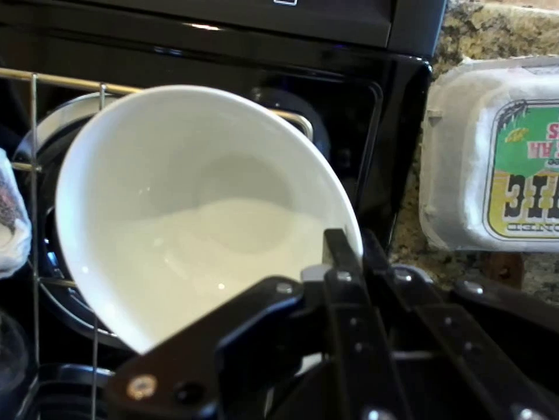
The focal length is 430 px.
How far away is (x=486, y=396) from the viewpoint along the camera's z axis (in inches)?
2.93

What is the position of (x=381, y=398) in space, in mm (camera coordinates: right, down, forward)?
(17, 32, 73)

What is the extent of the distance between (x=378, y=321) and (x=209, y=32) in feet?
0.689

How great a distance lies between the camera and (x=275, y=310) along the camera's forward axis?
111mm

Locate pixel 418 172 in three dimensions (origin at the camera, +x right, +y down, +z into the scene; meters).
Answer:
(0.091, -0.025, 0.284)

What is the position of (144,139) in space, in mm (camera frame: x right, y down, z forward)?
(-56, -29, 174)

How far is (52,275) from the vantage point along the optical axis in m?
0.299

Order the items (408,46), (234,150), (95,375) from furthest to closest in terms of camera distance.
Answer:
(95,375), (408,46), (234,150)

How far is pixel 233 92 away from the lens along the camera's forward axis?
0.261 m

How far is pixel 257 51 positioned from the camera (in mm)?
253

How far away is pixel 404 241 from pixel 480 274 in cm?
5.6

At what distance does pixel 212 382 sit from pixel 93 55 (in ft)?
0.781

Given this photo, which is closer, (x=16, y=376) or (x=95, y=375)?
(x=16, y=376)

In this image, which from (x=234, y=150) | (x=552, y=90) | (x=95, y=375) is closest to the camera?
(x=234, y=150)

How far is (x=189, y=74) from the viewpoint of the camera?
0.260 m

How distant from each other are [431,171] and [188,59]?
0.157 metres

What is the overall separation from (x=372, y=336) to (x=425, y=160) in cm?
17.7

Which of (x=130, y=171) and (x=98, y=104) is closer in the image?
(x=130, y=171)

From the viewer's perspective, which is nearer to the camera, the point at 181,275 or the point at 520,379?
the point at 520,379

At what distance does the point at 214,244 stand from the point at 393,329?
0.108 meters

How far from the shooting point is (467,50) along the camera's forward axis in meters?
0.267

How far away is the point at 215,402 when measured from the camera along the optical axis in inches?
3.42

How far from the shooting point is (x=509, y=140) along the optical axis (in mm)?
214
